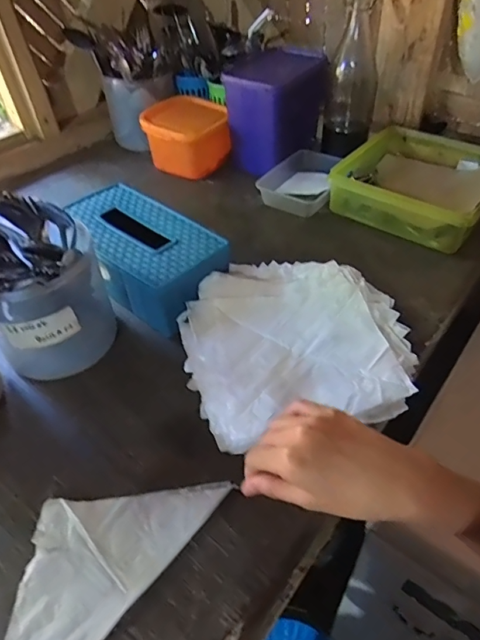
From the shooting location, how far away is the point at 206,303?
536 millimetres

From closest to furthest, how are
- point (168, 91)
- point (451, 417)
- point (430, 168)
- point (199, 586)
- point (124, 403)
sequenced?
1. point (199, 586)
2. point (124, 403)
3. point (451, 417)
4. point (430, 168)
5. point (168, 91)

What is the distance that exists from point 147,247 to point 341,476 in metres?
0.382

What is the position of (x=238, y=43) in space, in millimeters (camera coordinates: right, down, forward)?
(-3, -536, 871)

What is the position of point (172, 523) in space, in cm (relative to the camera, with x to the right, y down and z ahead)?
(-6.0, 18.2, 40.8)

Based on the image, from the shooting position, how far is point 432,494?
0.930ft

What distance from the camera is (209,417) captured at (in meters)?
0.433

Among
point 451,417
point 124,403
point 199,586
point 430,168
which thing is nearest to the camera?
point 199,586

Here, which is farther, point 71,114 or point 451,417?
point 71,114

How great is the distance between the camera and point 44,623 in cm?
35.8

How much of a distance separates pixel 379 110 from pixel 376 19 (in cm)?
15.2

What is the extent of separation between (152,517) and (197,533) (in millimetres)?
44

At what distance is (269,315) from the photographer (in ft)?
1.752

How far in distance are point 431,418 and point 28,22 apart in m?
1.026

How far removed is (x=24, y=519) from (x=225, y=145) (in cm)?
68.5

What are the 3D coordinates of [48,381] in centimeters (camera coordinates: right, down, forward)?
(-22.1, 7.1, 53.4)

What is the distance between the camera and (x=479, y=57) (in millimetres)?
651

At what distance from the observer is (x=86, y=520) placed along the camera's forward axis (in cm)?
41.5

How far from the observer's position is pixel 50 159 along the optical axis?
2.996 ft

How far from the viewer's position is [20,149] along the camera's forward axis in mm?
878

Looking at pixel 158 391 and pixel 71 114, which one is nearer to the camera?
pixel 158 391

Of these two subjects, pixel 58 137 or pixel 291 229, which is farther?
pixel 58 137

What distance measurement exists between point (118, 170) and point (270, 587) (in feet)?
2.615
